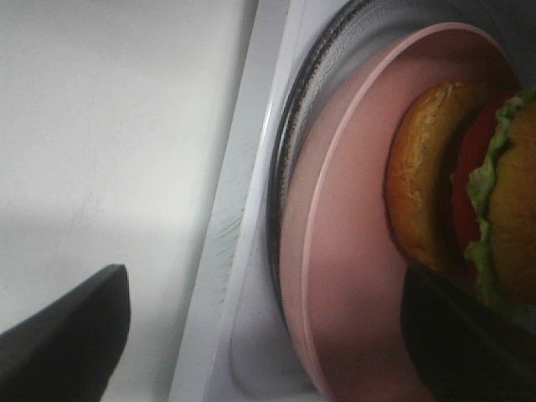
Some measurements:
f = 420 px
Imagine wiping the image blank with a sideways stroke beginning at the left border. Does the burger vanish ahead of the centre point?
no
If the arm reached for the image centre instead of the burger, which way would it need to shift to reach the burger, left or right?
right
